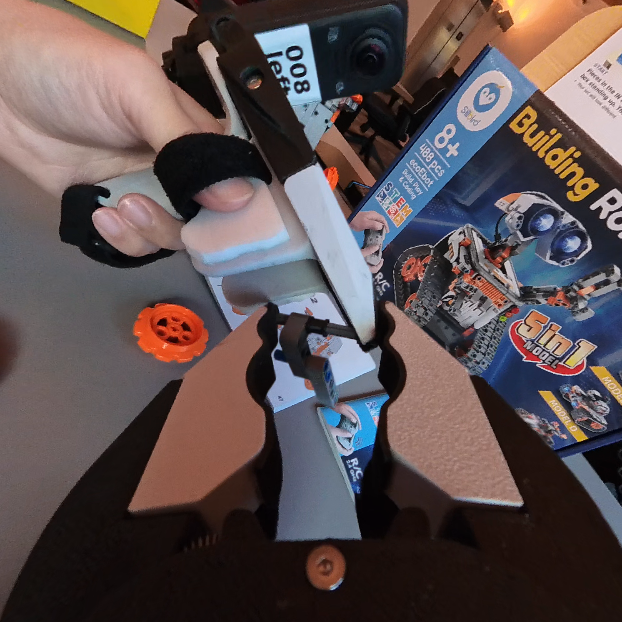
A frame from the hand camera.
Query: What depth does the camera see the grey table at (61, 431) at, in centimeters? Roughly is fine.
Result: 15 centimeters
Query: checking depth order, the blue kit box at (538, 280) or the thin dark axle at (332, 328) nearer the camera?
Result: the thin dark axle
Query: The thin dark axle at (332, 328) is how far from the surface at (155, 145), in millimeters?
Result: 96 millimeters
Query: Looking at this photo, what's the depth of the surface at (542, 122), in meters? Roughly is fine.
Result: 0.27 meters
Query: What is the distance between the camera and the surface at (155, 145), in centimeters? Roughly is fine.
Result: 13 centimeters
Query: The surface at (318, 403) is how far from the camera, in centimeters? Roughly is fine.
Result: 24 centimeters
